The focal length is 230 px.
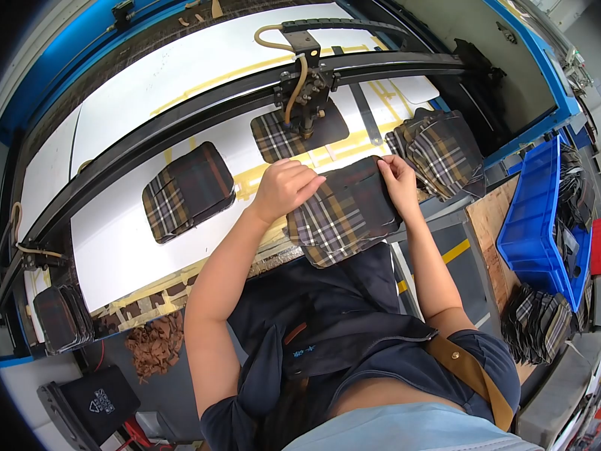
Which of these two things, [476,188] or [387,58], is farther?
[476,188]

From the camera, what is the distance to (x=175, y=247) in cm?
41.0

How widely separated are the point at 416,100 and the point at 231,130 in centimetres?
48.0

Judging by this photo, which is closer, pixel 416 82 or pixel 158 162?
pixel 158 162

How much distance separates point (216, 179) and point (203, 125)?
0.126 meters

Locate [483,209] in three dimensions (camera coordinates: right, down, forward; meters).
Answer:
(0.498, -0.045, 0.486)

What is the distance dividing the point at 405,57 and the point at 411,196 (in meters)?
0.296

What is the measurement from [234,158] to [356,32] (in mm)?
604

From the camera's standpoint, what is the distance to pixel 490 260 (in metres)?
0.463

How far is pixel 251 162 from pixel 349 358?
0.394 m

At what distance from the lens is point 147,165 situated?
0.421 meters

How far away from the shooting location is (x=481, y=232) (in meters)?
0.480

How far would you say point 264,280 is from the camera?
2.245 feet

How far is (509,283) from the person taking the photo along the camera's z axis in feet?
1.483

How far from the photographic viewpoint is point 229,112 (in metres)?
0.322

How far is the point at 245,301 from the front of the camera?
623 millimetres

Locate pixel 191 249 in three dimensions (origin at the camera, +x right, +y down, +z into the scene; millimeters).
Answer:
(-211, 47, 411)

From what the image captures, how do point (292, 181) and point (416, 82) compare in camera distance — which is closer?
point (292, 181)

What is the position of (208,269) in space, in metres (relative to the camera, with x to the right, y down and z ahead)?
(-0.152, 0.072, 0.356)

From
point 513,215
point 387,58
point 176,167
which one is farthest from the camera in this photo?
point 513,215

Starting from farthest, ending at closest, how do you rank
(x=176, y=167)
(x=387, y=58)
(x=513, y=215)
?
(x=513, y=215), (x=176, y=167), (x=387, y=58)

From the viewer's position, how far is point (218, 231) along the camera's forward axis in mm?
425

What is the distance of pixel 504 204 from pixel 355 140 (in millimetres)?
512
